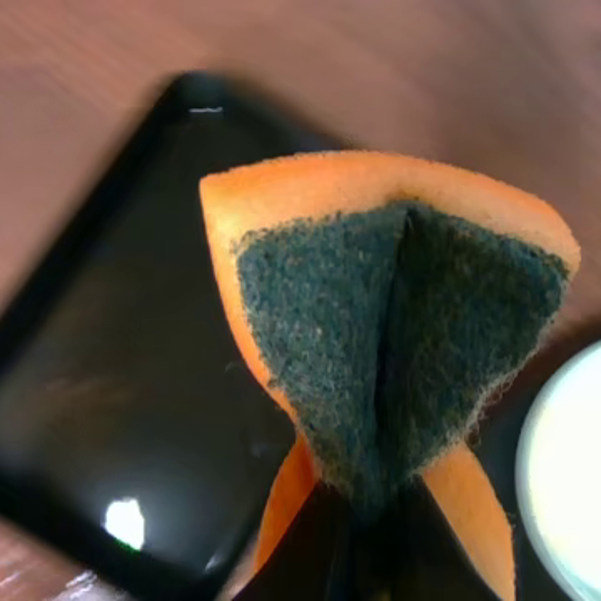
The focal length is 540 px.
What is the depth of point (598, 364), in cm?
36.2
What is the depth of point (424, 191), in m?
0.076
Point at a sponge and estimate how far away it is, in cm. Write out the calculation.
Location: (398, 264)
Edges: (377, 513), (392, 156)
Span in the image = √((392 - 377)² + (513 - 156)²) = 357 px
True span ≈ 5.1 cm
Distance = focal length × true span / span in the image = 540 × 5.1 / 357 = 7.7 cm
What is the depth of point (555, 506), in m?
0.354
